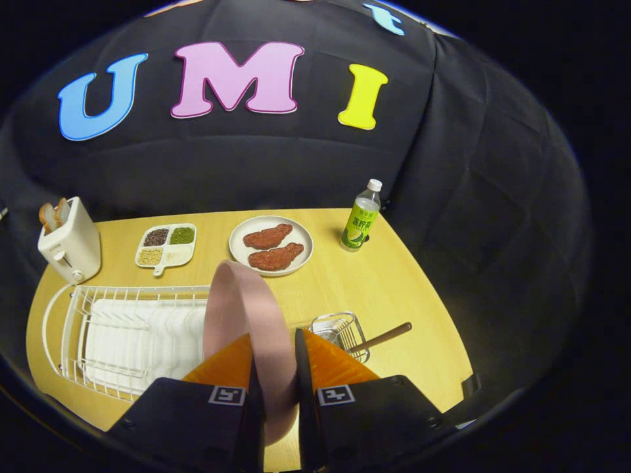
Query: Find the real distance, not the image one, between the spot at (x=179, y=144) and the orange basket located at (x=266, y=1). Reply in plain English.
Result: I'd need a view that shows the orange basket, and this one doesn't.
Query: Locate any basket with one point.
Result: (x=340, y=328)
